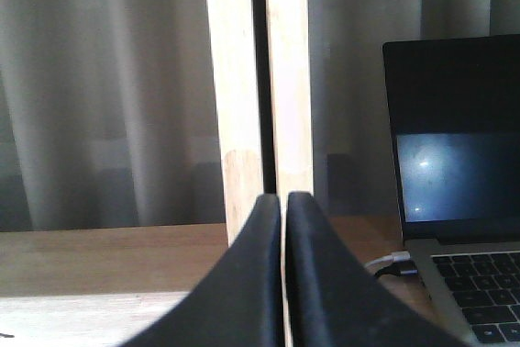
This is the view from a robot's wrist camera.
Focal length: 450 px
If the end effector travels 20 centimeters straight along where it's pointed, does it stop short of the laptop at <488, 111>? Yes
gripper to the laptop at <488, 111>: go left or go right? Right
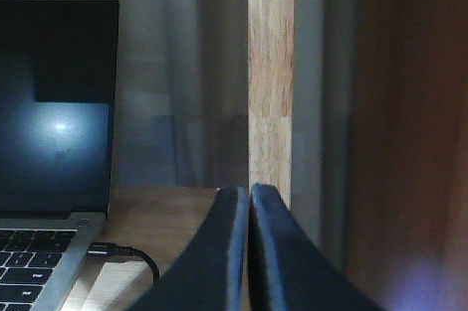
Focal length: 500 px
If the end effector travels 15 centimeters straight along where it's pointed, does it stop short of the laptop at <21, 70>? Yes
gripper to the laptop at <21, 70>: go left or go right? Left
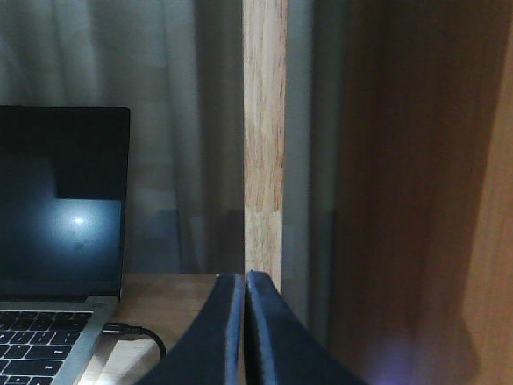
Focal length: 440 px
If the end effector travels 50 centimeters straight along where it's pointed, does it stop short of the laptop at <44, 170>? No
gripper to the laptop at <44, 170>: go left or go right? Left
